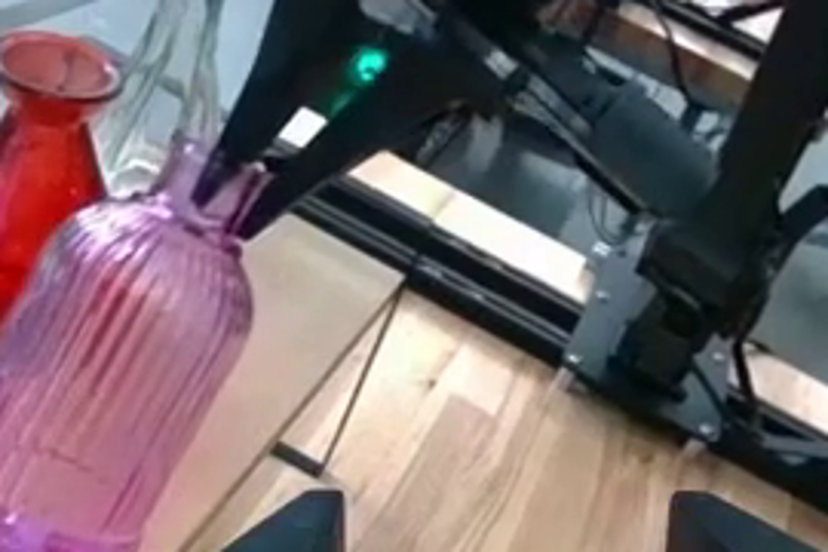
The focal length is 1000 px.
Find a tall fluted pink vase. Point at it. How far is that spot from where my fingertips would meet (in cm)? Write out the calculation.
Where the fingertips would meet: pixel (521, 538), depth ≈ 11.0 cm
Tall fluted pink vase: pixel (59, 446), depth ≈ 27.3 cm
Forward = object depth - fingertip depth = 27.3 - 11.0 = 16.3 cm
Right of the fingertips ≈ -11.2 cm
Down from the fingertips ≈ 0.3 cm
Total distance = sqrt(forward^2 + right^2 + down^2) = sqrt(16.3^2 + (-11.2)^2 + 0.3^2) = 19.8 cm
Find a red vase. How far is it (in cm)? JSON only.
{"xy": [32, 182], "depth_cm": 33.5}
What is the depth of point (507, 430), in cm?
67.5
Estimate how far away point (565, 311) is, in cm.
78.5
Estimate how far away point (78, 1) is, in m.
2.81
